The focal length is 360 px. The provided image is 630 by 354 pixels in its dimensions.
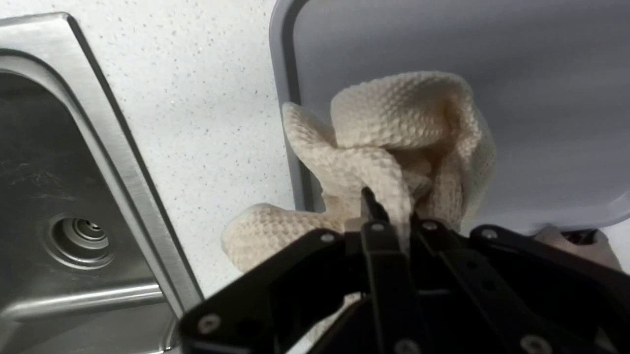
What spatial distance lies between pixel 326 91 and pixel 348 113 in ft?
0.617

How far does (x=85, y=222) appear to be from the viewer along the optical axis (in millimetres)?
593

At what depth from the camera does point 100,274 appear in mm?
610

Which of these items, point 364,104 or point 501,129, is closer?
point 364,104

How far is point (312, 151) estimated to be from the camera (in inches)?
6.64

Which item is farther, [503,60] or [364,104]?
[503,60]

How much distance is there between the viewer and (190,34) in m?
0.315

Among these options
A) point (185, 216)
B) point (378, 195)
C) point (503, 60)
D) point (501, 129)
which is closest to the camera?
point (378, 195)

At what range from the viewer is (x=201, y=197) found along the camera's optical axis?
0.400 meters

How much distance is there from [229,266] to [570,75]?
42.8cm

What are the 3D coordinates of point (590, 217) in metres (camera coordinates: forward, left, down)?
(0.432, -0.327, 0.053)

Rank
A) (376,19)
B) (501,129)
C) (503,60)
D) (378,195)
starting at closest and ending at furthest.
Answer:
(378,195)
(376,19)
(503,60)
(501,129)

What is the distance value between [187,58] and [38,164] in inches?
13.45

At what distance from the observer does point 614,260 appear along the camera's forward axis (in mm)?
444

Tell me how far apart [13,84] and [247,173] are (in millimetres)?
318

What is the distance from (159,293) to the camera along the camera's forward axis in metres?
0.601

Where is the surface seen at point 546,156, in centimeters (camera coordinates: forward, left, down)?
(39.6, -25.1, -1.8)

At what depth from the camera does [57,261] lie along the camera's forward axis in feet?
1.966

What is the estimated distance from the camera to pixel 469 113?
161 millimetres

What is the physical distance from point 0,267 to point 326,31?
661mm

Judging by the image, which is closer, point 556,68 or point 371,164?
point 371,164

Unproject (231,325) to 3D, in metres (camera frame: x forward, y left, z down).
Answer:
(0.084, 0.020, 0.036)

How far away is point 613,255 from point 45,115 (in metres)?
0.737
